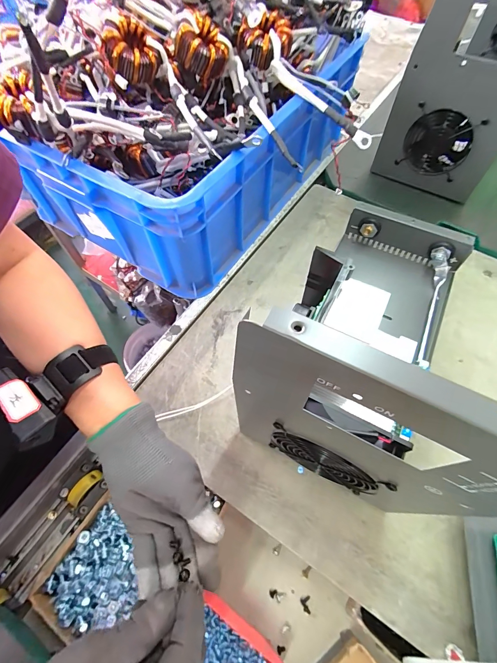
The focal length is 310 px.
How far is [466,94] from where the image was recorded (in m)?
0.51

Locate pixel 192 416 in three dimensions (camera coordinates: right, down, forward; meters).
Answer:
(-0.079, 0.119, 0.440)

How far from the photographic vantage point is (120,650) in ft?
0.70

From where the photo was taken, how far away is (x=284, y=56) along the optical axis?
491 millimetres

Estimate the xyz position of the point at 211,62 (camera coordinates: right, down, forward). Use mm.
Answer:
(-55, -403, 472)

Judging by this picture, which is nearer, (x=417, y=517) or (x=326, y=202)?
(x=417, y=517)

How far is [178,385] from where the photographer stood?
0.46 meters

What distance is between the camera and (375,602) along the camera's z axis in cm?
34.4

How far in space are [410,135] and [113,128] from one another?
0.54m

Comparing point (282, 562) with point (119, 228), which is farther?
point (119, 228)

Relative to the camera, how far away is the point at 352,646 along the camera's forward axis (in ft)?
1.17

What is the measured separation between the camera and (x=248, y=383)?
24.2cm

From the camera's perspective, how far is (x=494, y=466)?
15.2 centimetres

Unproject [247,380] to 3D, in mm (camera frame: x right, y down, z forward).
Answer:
(-1, 38, 239)

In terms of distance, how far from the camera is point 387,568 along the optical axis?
0.36 metres

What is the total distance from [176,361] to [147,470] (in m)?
0.22

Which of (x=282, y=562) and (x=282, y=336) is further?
(x=282, y=562)

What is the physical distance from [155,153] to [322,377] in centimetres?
49.2

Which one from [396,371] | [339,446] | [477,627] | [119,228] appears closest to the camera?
[396,371]

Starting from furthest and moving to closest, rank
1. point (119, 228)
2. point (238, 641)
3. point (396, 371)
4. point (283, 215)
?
1. point (283, 215)
2. point (119, 228)
3. point (238, 641)
4. point (396, 371)

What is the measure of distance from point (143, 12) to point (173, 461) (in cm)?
58.4

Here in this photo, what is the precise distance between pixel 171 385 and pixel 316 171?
1.826 feet

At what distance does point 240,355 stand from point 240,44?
0.54 meters
